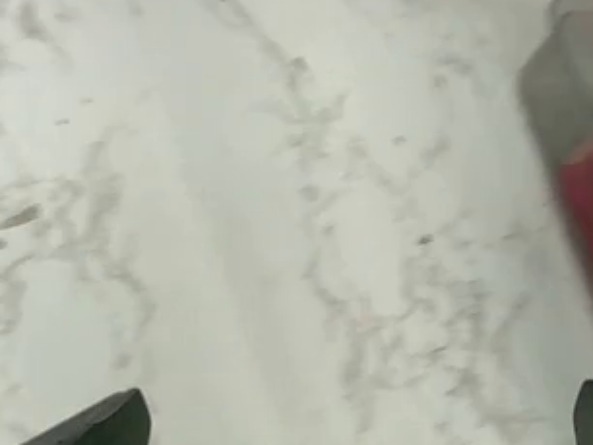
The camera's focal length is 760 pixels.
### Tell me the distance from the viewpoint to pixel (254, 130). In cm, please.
55.8 cm.

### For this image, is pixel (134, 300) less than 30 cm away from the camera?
No.

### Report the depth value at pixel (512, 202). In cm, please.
62.7 cm.

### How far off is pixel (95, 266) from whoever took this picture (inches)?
18.7 in.

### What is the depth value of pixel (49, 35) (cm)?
52.6 cm.

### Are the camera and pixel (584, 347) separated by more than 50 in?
No.

